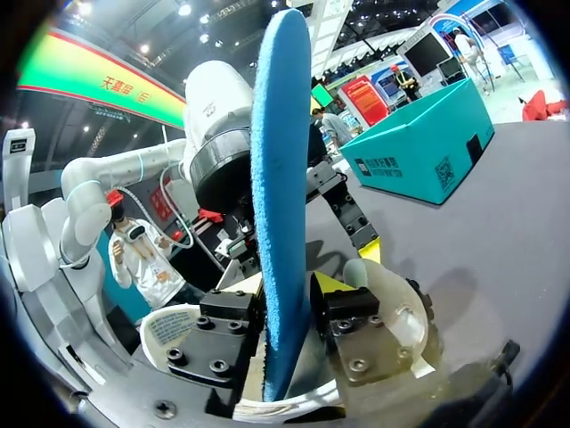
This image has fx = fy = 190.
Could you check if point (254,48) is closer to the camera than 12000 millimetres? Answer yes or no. Yes.
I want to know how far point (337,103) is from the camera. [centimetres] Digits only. 691.7
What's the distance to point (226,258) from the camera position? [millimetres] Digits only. 1977
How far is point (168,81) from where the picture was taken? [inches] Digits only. 161.9
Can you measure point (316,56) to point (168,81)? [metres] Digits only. 5.880
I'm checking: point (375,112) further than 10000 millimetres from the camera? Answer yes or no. No.
